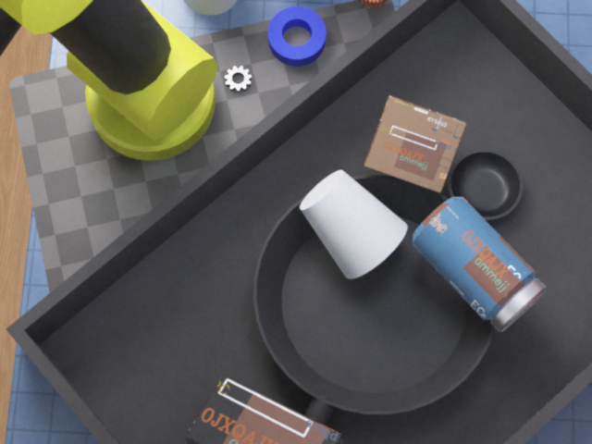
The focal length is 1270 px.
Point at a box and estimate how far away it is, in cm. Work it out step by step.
Position in the image: (414, 144)
Edge pixels: (377, 130), (453, 158)
Span in pixels = sqrt((453 - 377)^2 + (158 - 130)^2) = 81 px
Real span: about 7.9 cm
Depth = focal length * real span / span in pixels = 1270 * 7.9 / 81 = 123.9 cm
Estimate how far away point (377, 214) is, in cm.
121.9
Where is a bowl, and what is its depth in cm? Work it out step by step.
Position in the image: (487, 182)
Edge pixels: (456, 161), (517, 202)
Span in pixels = sqrt((517 - 456)^2 + (202 - 161)^2) = 73 px
Real span: about 7.5 cm
Depth = focal length * real span / span in pixels = 1270 * 7.5 / 73 = 130.5 cm
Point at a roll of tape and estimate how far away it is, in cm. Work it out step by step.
Position in the image: (303, 21)
Edge pixels: (296, 6), (296, 66)
Span in pixels = 66 - 6 = 60 px
Real span: about 6.5 cm
Depth = focal length * real span / span in pixels = 1270 * 6.5 / 60 = 137.6 cm
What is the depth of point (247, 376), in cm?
125.6
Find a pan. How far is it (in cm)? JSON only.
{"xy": [367, 318], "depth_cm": 126.8}
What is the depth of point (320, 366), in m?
1.254
